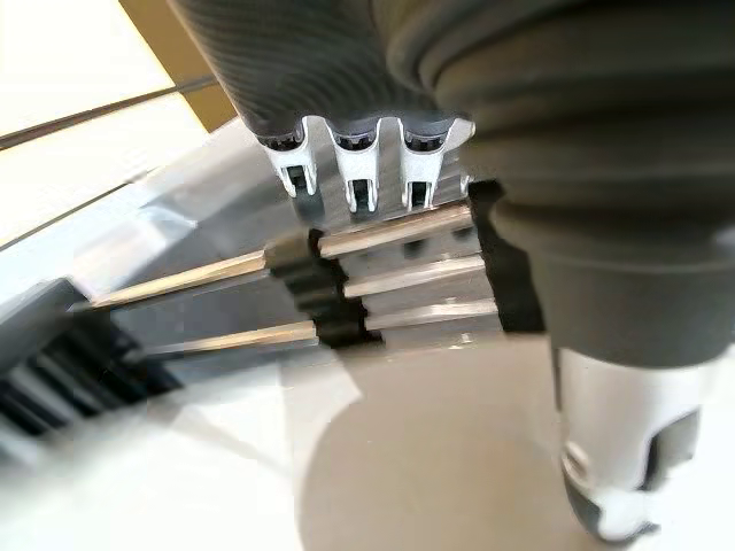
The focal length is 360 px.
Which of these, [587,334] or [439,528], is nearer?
[587,334]

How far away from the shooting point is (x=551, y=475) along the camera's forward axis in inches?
3.77

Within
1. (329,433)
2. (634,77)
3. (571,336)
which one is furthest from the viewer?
(329,433)

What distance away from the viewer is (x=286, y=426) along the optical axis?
0.480ft

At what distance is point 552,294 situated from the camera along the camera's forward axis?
0.207ft

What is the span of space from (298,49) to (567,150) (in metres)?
0.05

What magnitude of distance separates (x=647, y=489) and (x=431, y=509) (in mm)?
53

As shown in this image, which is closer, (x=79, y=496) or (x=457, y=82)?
(x=457, y=82)

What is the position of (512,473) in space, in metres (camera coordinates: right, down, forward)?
(0.038, 0.049, 0.100)

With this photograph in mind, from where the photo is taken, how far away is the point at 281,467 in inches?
5.22

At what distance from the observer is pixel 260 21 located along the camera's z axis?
6.6 cm

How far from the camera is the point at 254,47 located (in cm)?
7.1

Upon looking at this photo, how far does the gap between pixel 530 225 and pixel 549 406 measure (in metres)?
0.07

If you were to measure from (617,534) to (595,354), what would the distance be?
0.05m

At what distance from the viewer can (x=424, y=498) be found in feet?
0.34

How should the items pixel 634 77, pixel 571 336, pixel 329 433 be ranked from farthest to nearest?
pixel 329 433 → pixel 571 336 → pixel 634 77

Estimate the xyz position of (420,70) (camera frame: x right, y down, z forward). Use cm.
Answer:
(0.8, -3.8, 6.1)

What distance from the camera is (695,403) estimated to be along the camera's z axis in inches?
2.40

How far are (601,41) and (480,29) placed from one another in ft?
0.05

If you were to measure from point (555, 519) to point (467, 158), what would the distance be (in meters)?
0.09

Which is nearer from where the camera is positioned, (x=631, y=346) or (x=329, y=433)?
(x=631, y=346)

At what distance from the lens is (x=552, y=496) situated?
3.65 inches

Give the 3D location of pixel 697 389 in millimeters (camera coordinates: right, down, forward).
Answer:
(54, 16, 59)
